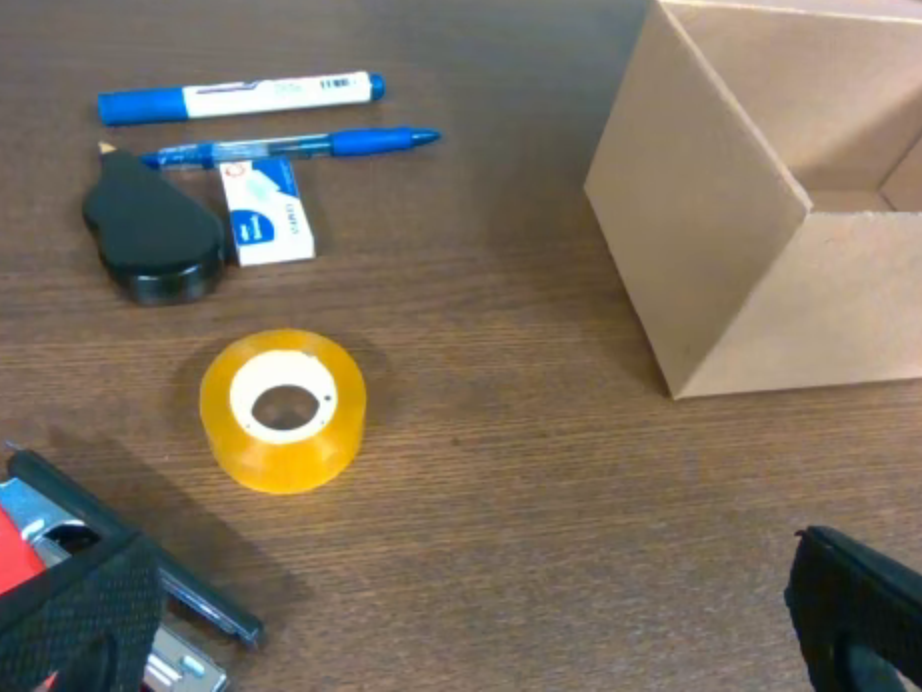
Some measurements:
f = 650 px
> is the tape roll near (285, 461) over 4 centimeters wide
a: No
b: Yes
b
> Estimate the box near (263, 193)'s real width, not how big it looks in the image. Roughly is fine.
3 centimeters.
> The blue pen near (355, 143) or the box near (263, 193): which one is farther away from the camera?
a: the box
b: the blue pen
b
